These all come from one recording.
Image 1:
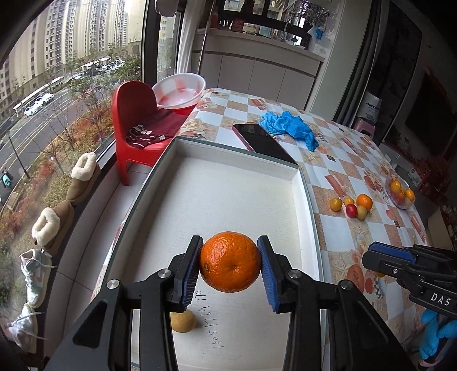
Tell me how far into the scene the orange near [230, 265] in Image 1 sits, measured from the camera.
Close to 9.2cm.
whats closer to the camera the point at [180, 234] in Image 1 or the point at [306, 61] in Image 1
The point at [180, 234] in Image 1, it seems.
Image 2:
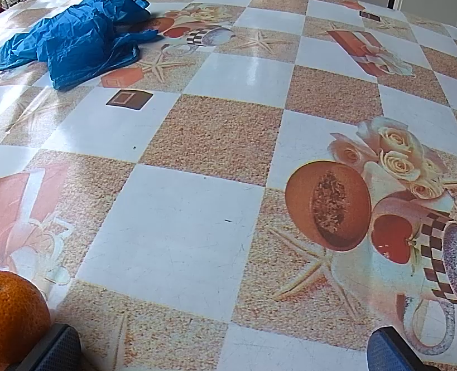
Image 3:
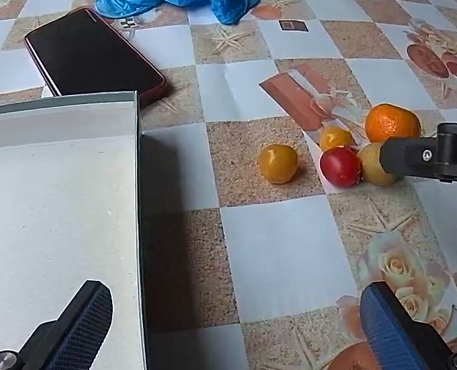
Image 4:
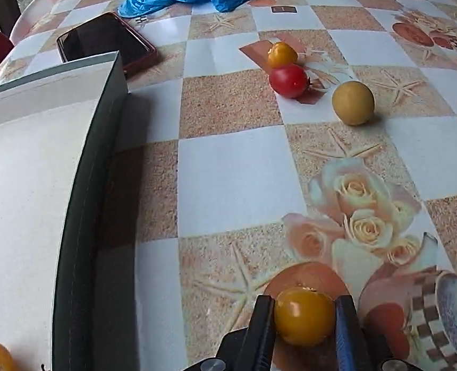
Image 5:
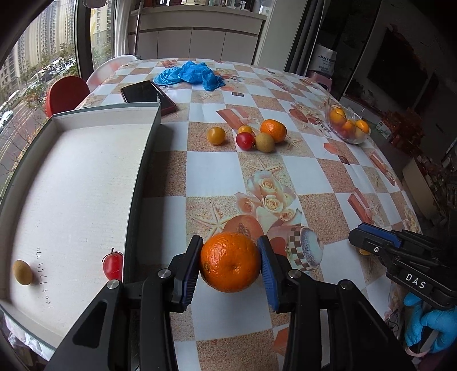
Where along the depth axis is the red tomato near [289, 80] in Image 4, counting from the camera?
Around 19.6cm.
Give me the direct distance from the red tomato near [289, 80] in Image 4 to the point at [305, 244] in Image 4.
10.7cm
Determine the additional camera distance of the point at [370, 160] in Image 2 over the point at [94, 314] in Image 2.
The point at [370, 160] in Image 2 is 6.1cm farther back.
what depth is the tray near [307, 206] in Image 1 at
The depth is 22.6cm.
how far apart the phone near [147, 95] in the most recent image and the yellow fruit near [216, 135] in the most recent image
Somewhere around 18.3cm.
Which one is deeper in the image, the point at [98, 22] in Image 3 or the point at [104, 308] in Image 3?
The point at [98, 22] in Image 3 is further away.
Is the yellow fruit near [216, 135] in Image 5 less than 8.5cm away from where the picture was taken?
no
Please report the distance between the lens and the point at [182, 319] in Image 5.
That's 10.7cm.
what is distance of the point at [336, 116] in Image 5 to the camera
It's 28.5cm away.
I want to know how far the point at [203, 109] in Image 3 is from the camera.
I'd say 25.2cm.
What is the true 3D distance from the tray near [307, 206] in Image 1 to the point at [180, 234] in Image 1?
About 16.9cm.
